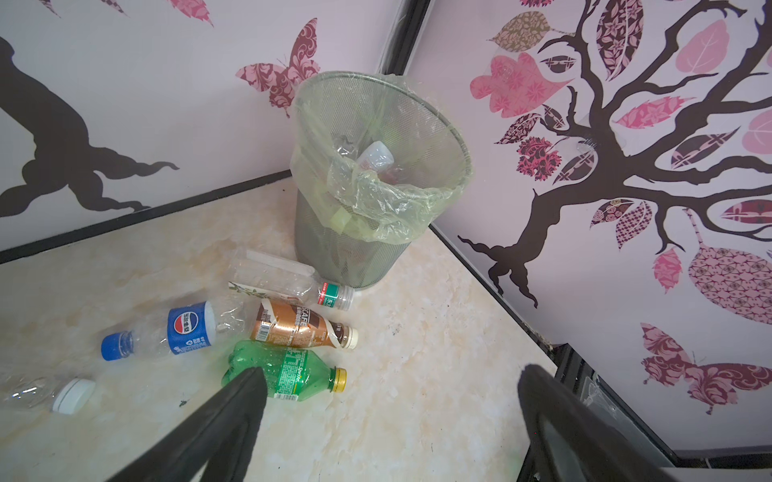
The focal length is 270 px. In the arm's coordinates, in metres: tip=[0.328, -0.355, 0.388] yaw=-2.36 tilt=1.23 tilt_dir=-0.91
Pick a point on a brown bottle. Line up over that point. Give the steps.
Brown bottle: pixel (288, 325)
Where the gripper would land: (291, 466)
Error right in the image ≈ -0.044 m
Error up in the image ≈ 0.148 m
Image right, in the arm's axes = (cos(yaw), sin(yaw)) = (cos(-2.36), sin(-2.36)) = (-0.710, -0.704)
Image up, in the arm's axes = (-sin(yaw), cos(yaw)) = (0.704, -0.710)
Move = error right × image right + error up × image up = -0.044 × (-0.710, -0.704) + 0.148 × (0.704, -0.710) = (0.135, -0.074) m
Target = tip + move = (0.328, -0.355) + (0.135, -0.074) = (0.463, -0.429) m
Length of the move = √(0.135² + (-0.074)²) = 0.154 m
Lined up already (within 0.02 m)? 0.154 ≥ 0.02, so no
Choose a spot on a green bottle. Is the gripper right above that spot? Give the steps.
Green bottle: pixel (298, 375)
Where the gripper would land: (291, 466)
Error right in the image ≈ -0.015 m, after correcting for the viewing angle (in raw pixels, the point is right of the landing spot)
Error up in the image ≈ 0.086 m
Image right, in the arm's axes = (cos(yaw), sin(yaw)) = (cos(-2.36), sin(-2.36)) = (-0.710, -0.704)
Image up, in the arm's axes = (-sin(yaw), cos(yaw)) = (0.704, -0.710)
Move = error right × image right + error up × image up = -0.015 × (-0.710, -0.704) + 0.086 × (0.704, -0.710) = (0.071, -0.050) m
Target = tip + move = (0.328, -0.355) + (0.071, -0.050) = (0.399, -0.405) m
Length of the move = √(0.071² + (-0.050)²) = 0.087 m
Lined up (within 0.02 m)? 0.087 ≥ 0.02, so no
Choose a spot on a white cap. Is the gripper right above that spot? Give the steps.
White cap: pixel (76, 392)
Where the gripper would land: (291, 466)
Error right in the image ≈ -0.248 m
Error up in the image ≈ 0.055 m
Image right, in the arm's axes = (cos(yaw), sin(yaw)) = (cos(-2.36), sin(-2.36)) = (-0.710, -0.704)
Image up, in the arm's axes = (-sin(yaw), cos(yaw)) = (0.704, -0.710)
Move = error right × image right + error up × image up = -0.248 × (-0.710, -0.704) + 0.055 × (0.704, -0.710) = (0.215, 0.136) m
Target = tip + move = (0.328, -0.355) + (0.215, 0.136) = (0.543, -0.219) m
Length of the move = √(0.215² + 0.136²) = 0.254 m
Lined up (within 0.02 m)? 0.254 ≥ 0.02, so no
